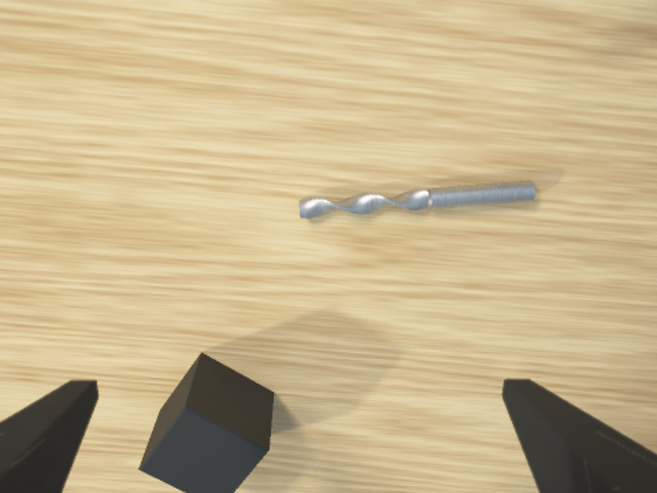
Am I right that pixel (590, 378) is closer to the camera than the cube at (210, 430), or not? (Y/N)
N
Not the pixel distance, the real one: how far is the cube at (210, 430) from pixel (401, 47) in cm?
about 14.3 cm
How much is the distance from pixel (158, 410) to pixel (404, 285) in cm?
about 11.4 cm
